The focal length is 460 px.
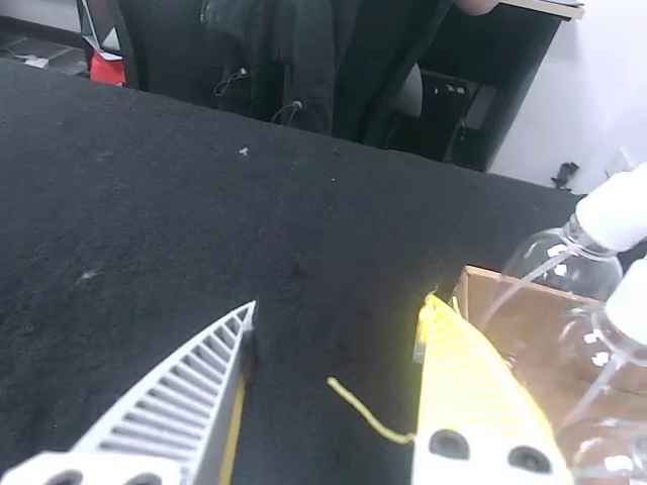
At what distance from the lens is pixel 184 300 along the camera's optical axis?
0.256 metres

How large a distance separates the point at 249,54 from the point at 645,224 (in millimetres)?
424

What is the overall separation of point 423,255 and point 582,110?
4.858 feet

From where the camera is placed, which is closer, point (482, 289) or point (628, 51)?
point (482, 289)

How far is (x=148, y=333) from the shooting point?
0.776 feet

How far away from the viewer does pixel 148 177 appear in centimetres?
33.8

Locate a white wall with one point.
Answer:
(607,112)

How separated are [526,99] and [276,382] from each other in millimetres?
1642

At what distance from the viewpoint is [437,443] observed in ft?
0.259

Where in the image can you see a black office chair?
(374,71)

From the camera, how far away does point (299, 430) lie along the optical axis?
20.9cm

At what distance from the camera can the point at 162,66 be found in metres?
0.590

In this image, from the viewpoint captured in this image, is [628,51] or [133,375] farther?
[628,51]

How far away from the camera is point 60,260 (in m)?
0.265

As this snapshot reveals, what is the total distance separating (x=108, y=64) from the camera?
113.5 cm

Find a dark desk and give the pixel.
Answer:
[505,52]

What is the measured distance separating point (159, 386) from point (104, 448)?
0.016 m

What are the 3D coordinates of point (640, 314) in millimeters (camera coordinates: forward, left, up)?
(134, -95, -23)

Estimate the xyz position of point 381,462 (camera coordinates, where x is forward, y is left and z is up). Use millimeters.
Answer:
(204, -31, -100)

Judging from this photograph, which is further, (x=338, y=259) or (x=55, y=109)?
(x=55, y=109)
